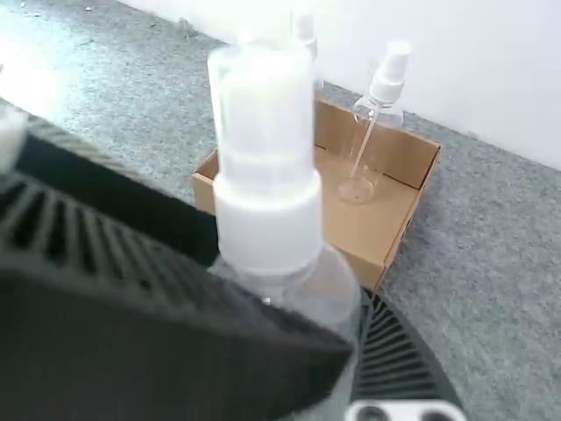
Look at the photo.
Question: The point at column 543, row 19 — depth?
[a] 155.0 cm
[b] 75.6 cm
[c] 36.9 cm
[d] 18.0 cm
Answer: [c]

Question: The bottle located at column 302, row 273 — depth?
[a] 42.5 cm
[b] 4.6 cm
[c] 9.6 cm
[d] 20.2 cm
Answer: [c]

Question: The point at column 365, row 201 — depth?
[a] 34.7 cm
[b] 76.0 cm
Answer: [a]

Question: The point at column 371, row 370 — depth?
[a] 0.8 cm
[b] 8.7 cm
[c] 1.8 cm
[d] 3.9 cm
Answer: [b]

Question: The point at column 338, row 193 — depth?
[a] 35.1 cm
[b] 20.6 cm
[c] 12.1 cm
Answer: [a]

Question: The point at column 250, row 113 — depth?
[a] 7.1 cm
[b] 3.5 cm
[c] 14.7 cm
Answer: [a]

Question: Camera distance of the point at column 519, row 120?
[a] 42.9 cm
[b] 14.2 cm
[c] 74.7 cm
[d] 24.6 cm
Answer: [a]

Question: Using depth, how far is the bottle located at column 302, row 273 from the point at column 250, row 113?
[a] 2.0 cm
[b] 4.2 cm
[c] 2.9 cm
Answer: [b]

